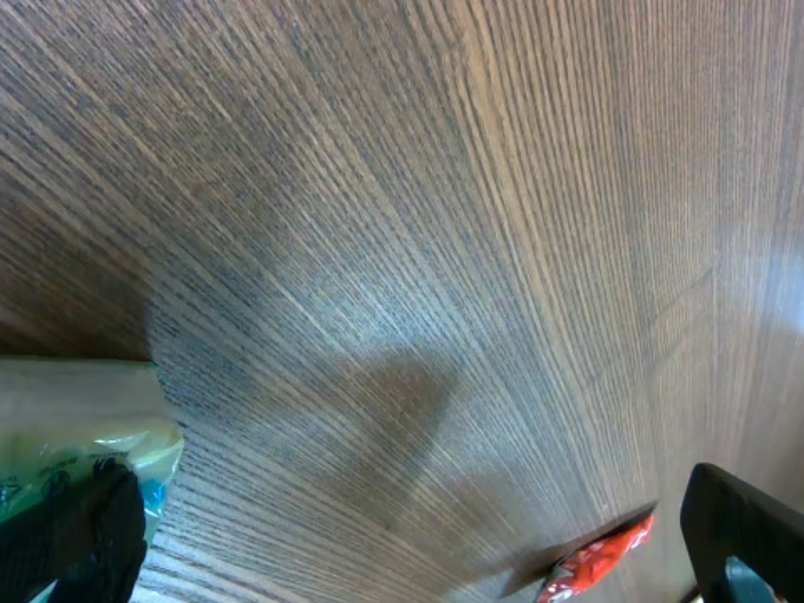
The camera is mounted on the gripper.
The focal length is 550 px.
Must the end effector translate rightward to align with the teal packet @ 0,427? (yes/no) no
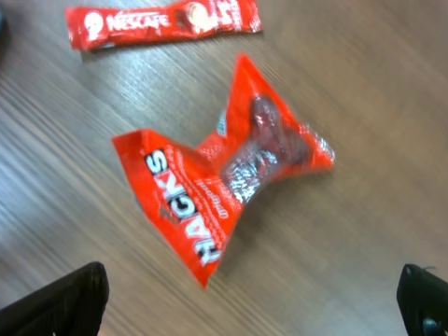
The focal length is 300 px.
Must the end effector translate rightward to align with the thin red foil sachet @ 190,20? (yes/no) no
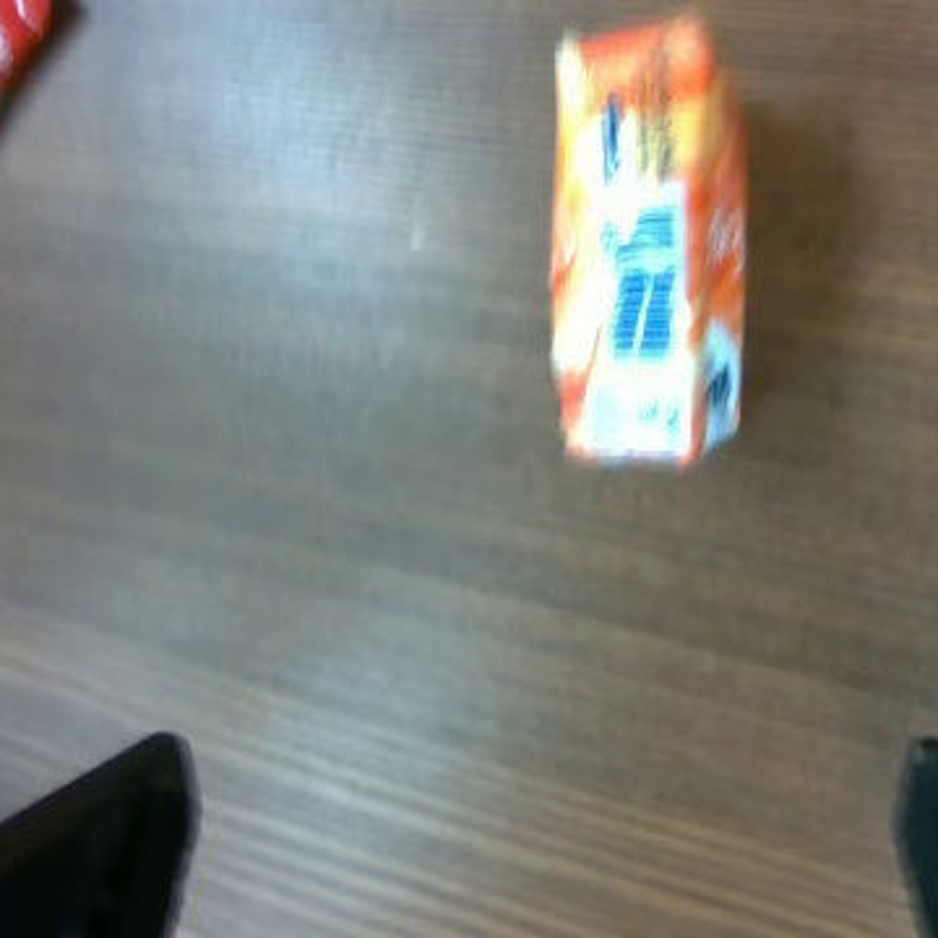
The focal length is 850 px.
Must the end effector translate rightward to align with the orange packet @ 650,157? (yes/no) yes
